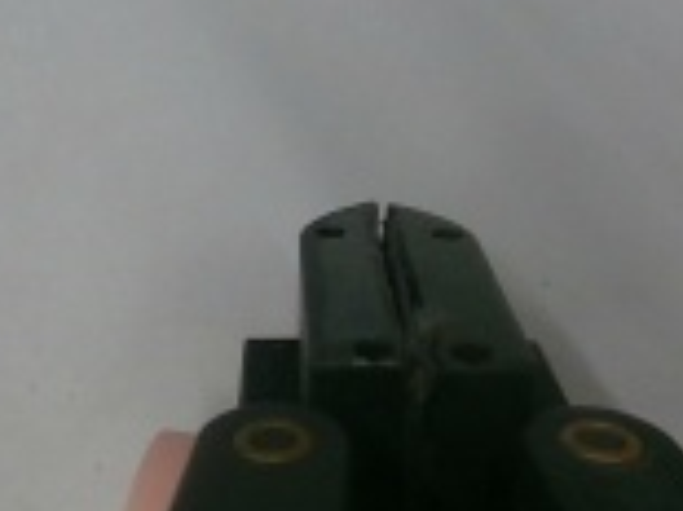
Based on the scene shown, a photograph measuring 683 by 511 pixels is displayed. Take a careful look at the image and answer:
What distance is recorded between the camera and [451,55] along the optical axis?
135 mm

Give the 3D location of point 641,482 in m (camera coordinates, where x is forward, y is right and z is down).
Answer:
(0.068, 0.021, 0.016)

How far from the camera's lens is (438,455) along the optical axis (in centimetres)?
7.6

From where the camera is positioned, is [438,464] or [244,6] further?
[244,6]

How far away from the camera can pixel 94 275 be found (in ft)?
0.41

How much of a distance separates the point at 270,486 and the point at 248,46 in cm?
8.2

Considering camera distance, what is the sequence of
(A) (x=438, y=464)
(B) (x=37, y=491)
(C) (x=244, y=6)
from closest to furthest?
(A) (x=438, y=464), (B) (x=37, y=491), (C) (x=244, y=6)

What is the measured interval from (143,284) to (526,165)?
0.175 ft

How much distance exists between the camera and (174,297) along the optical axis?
0.405 feet

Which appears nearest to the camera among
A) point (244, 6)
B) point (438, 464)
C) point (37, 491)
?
point (438, 464)

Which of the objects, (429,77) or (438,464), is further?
(429,77)

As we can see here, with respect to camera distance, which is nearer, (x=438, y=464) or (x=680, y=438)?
(x=438, y=464)

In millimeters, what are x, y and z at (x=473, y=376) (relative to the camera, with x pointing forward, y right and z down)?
(75, 10, 9)

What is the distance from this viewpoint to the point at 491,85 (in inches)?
5.25

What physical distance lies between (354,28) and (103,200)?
0.140 feet

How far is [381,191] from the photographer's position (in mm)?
128

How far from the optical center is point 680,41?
0.446 ft

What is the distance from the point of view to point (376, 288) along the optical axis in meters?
0.09

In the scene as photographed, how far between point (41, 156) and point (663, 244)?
8.4 centimetres

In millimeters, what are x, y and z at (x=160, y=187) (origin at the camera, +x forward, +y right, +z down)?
(128, -24, -9)

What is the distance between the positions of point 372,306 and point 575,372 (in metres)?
0.05

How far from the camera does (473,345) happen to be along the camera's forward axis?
0.258ft
